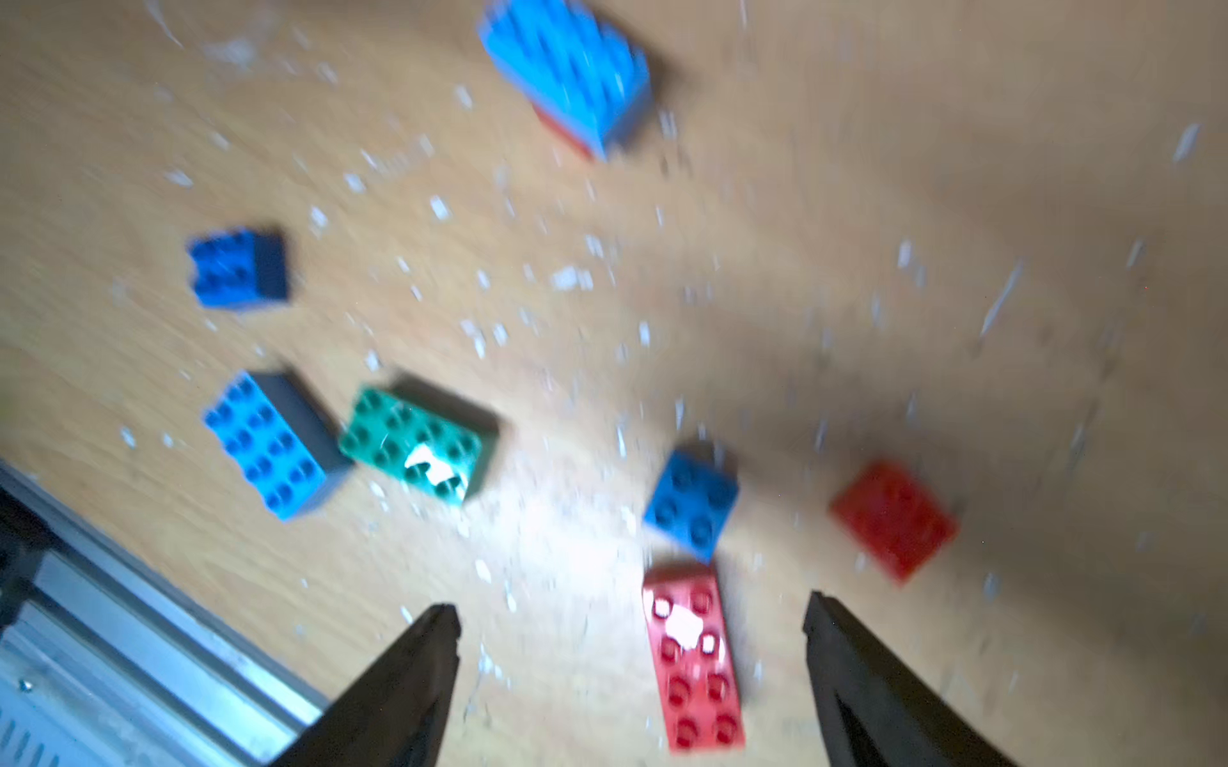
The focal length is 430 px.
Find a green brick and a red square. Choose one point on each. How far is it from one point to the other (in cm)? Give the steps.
Green brick: pixel (432, 454), depth ~ 19.1 cm
Red square: pixel (889, 509), depth ~ 16.7 cm
Gap in the image plane ~ 18.9 cm
Depth gap = 19.1 - 16.7 = 2.4 cm
Total distance = sqrt(gap in the image plane**2 + depth gap**2) = sqrt(18.9**2 + 2.4**2) = 19.1 cm
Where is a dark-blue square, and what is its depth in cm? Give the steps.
Location: (688, 509)
Edge pixels: (655, 490), (725, 521)
Apparent size = sqrt((725 - 655)**2 + (521 - 490)**2) = 77 px
Real size ~ 3.1 cm
Distance from the camera = focal length * real size / apparent size = 430 * 3.1 / 77 = 17.3 cm
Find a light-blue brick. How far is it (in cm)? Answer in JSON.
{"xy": [565, 57], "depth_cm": 16.7}
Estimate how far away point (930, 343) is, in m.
0.182
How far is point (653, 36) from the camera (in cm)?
20.1
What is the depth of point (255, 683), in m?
0.220
